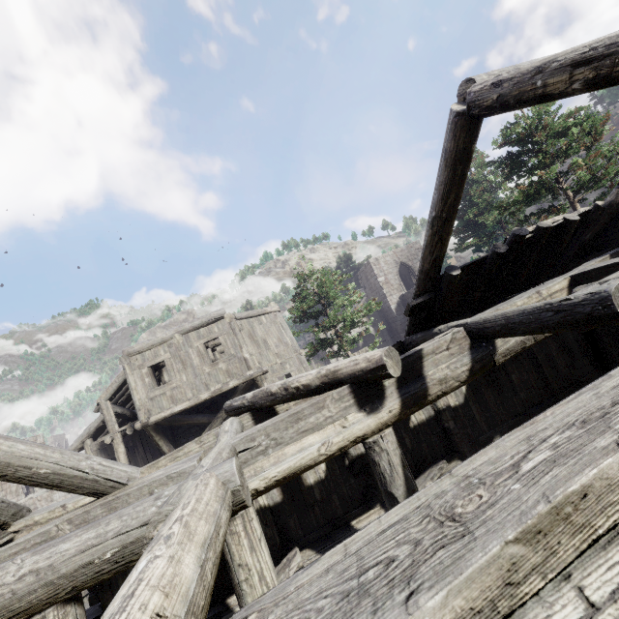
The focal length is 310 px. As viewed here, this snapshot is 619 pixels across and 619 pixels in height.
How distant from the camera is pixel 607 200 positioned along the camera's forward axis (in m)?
6.86

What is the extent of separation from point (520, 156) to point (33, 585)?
17.9 meters

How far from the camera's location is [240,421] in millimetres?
6582

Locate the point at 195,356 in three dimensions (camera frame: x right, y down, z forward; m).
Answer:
(-4.74, 1.96, 12.91)

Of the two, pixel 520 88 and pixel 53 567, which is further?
pixel 520 88

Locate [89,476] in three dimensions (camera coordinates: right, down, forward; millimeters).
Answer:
(-2849, 2160, 4008)

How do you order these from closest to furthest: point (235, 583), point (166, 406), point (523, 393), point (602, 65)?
point (602, 65) → point (235, 583) → point (523, 393) → point (166, 406)

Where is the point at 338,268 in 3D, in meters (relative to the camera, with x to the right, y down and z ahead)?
(6.28, -9.05, 68.12)

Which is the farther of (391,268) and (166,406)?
(391,268)

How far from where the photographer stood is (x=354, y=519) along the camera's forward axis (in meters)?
6.79

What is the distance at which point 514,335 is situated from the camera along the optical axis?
4590mm

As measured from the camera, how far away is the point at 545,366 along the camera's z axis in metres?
8.25

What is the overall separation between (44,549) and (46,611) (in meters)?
2.08

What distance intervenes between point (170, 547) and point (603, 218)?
9723mm

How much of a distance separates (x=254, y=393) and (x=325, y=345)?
11.0m

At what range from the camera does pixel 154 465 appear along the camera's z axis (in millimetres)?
6289

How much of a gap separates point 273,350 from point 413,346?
924 cm

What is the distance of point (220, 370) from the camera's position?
12898 millimetres

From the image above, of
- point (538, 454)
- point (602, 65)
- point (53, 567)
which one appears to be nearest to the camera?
point (538, 454)

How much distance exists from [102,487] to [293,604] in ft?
14.6

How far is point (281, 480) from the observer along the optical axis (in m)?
4.32

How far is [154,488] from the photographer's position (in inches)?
156

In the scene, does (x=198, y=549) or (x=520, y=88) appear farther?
(x=520, y=88)
